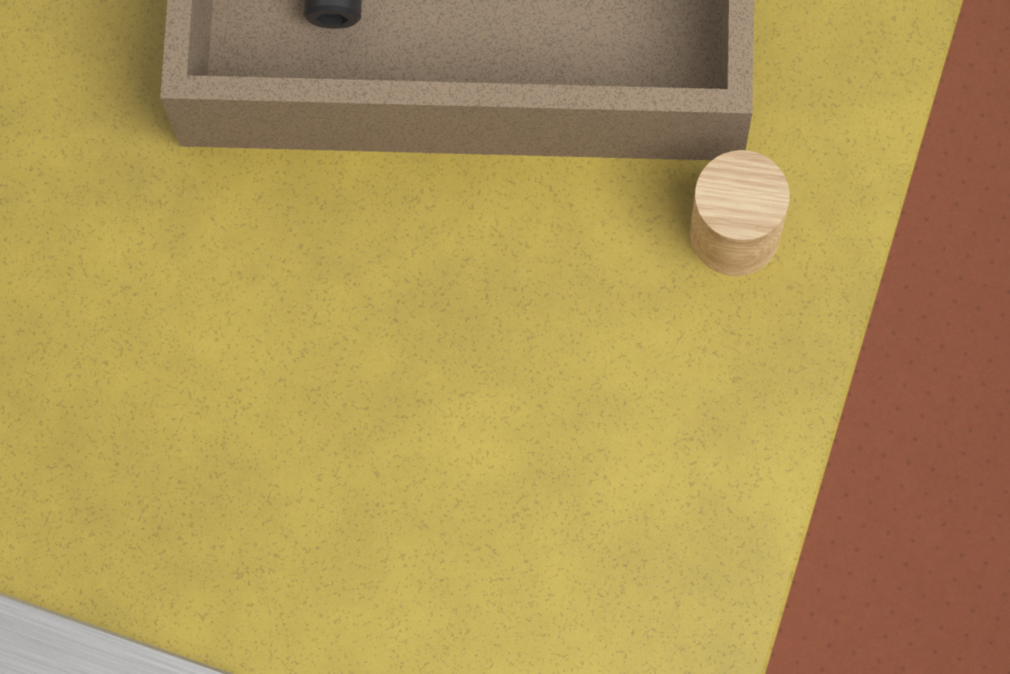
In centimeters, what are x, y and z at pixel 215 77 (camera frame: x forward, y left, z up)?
(142.3, 14.7, 13.2)

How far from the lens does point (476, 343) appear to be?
1461 mm

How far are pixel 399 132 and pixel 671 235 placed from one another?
153 millimetres

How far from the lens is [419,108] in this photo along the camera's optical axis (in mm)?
1422

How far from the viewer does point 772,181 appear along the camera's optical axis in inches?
55.63

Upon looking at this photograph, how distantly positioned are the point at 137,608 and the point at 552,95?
336mm

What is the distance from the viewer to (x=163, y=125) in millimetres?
1497

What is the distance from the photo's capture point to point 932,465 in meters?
2.395

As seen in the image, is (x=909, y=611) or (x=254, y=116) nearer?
(x=254, y=116)

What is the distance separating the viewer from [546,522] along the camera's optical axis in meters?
1.435

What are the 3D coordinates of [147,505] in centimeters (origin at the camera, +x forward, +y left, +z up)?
(144.3, 18.4, -8.7)

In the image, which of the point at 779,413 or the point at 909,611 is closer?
the point at 779,413

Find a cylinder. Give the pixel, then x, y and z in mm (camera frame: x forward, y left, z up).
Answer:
[738, 212], at (1409, -118, 63)

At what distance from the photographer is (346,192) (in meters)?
1.485

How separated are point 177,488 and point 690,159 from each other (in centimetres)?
32.0

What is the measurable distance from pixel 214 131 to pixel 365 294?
0.117 meters

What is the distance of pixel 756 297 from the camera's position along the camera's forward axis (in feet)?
4.804
